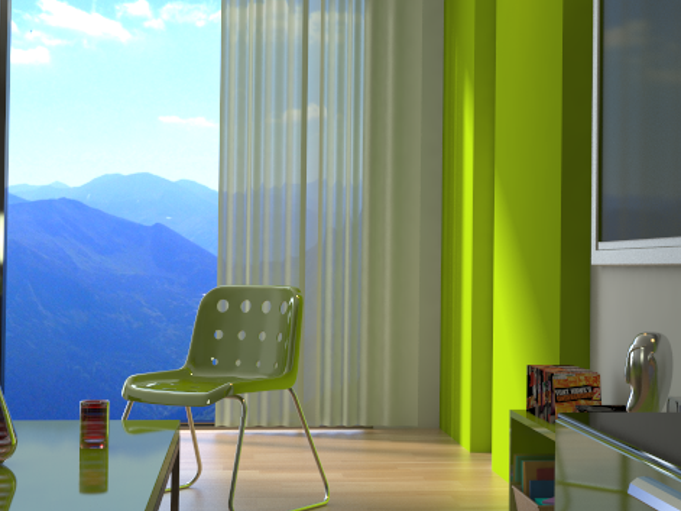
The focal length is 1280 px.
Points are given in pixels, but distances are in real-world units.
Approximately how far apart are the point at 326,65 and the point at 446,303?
4.43 feet

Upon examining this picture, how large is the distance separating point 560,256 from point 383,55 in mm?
2626

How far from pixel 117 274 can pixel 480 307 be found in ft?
24.4

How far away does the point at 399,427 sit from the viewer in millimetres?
6625

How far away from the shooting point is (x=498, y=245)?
5183mm

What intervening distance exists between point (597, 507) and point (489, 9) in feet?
13.7

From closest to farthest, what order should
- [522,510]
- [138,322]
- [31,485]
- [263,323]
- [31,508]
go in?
[31,508], [31,485], [522,510], [263,323], [138,322]

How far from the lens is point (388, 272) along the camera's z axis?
649 centimetres

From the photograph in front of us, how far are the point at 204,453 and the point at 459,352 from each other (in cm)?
129

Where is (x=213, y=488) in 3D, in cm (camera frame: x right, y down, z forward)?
(-47, 86, 480)

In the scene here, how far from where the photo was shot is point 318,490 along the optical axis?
4.77 meters

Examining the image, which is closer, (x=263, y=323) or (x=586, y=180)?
(x=586, y=180)

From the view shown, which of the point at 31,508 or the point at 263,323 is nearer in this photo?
the point at 31,508

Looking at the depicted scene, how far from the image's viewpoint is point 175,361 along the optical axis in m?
12.7

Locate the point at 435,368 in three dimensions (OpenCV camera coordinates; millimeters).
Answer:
(497, 585, 6644)

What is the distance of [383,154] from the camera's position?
6.53m

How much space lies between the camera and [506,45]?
5.06m

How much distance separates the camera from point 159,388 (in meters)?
4.35

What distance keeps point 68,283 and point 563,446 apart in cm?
1092

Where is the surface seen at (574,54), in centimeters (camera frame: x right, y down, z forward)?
(77, -66, 418)

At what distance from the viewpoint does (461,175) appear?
6.05m

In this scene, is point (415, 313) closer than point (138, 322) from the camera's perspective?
Yes

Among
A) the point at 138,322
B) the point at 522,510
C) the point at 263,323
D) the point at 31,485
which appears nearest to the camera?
the point at 31,485
